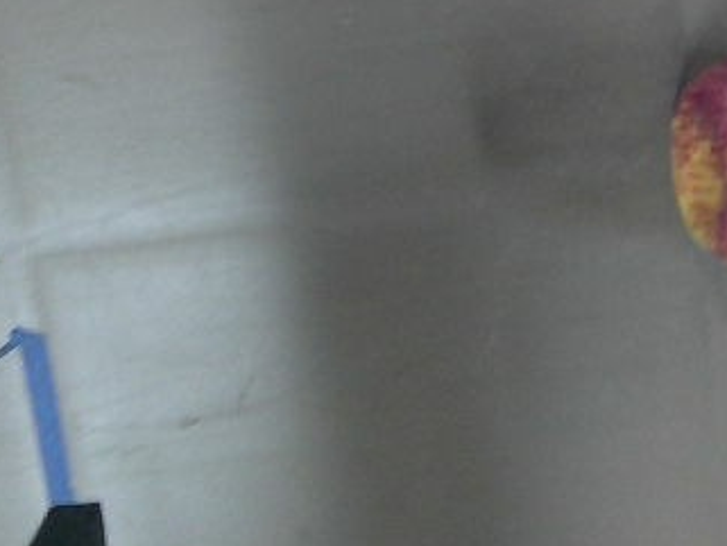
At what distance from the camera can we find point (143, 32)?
0.352 metres

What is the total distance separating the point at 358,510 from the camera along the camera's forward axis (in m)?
0.397

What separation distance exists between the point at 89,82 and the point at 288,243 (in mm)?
88

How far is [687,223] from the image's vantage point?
0.343 metres

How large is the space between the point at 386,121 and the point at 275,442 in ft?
0.408

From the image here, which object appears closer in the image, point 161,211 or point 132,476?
point 161,211

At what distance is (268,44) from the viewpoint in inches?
13.87

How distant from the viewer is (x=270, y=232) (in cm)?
37.0

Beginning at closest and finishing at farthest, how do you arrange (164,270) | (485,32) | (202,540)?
(485,32), (164,270), (202,540)

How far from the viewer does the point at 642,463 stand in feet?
1.278

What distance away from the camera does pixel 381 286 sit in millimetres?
374

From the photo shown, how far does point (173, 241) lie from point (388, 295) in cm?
7.8

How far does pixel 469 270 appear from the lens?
372 millimetres

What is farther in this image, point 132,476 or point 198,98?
point 132,476

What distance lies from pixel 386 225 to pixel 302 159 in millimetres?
37

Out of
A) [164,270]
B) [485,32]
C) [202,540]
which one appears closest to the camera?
[485,32]

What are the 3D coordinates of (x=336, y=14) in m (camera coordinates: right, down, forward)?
(-0.009, -0.086, 0.349)

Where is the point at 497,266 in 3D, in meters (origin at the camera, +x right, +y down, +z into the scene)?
(0.046, -0.003, 0.371)

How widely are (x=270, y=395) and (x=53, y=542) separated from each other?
25.6 centimetres

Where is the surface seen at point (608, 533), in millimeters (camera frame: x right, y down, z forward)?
(89, 94, 397)

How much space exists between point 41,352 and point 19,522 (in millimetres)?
68

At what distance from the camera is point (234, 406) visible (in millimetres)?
387

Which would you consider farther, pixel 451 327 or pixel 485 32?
pixel 451 327
